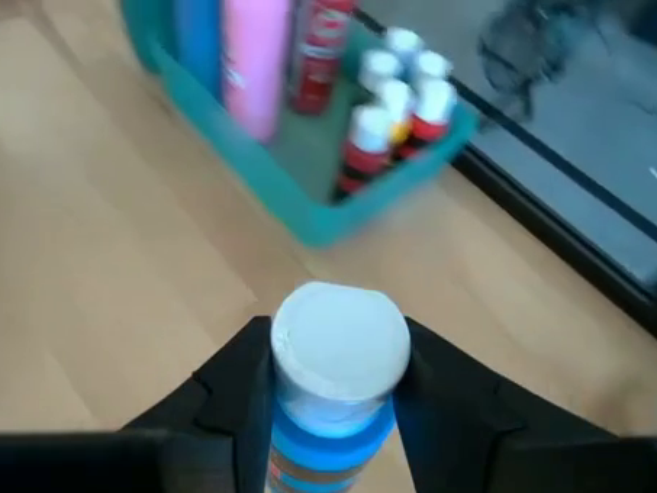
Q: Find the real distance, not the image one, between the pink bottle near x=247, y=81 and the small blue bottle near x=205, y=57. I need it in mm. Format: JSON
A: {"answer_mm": 55}
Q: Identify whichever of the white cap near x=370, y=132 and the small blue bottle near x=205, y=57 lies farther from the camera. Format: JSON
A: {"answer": "small blue bottle"}
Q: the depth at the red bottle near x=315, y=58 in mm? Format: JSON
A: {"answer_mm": 422}
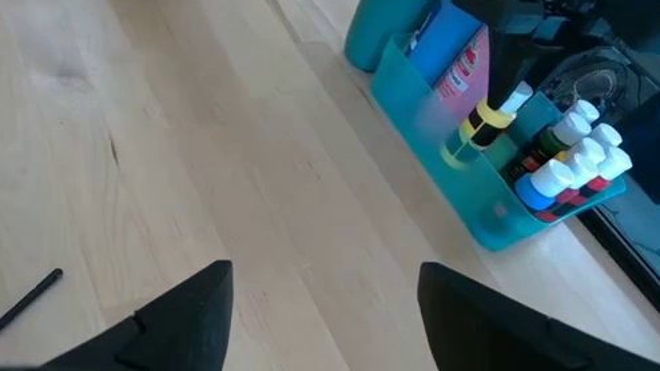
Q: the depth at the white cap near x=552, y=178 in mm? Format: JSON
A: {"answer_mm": 365}
